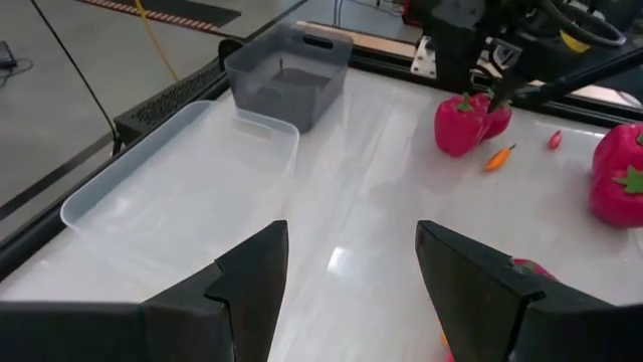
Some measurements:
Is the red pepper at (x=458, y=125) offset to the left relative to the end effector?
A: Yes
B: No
B
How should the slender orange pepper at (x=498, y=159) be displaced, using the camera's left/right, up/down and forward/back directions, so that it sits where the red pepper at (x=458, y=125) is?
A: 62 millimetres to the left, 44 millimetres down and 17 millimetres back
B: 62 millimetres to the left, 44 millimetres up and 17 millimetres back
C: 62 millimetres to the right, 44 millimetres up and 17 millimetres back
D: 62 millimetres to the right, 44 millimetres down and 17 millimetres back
B
